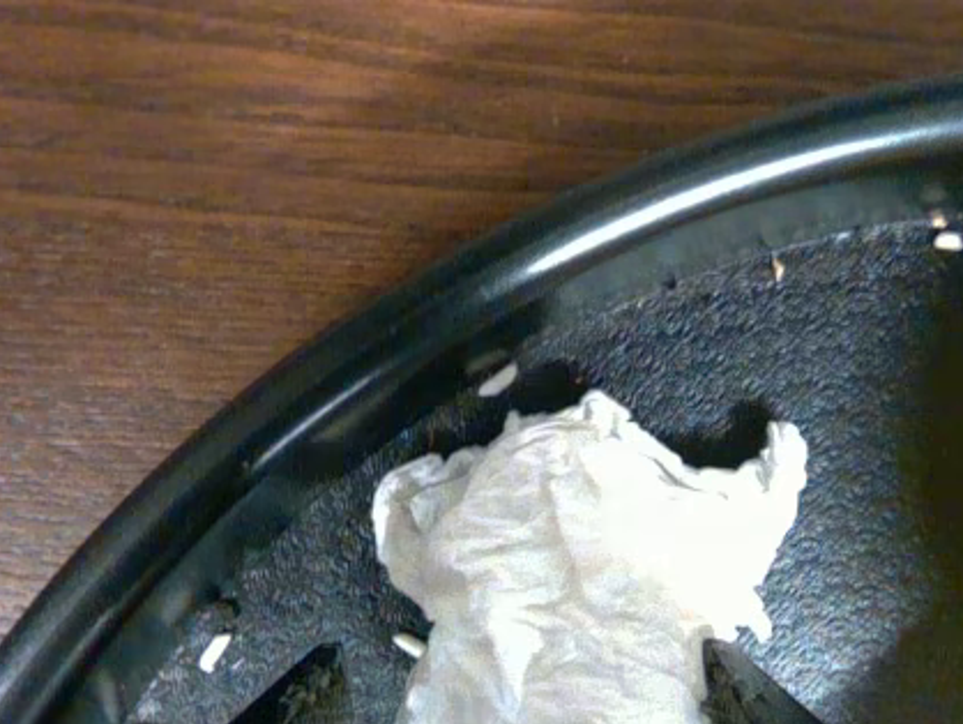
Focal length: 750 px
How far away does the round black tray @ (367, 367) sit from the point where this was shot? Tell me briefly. The range from the camera to the round black tray @ (367, 367) is 88mm.
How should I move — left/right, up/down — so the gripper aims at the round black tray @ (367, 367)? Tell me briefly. You point straight at the round black tray @ (367, 367) after moving 18mm left and 39mm up.
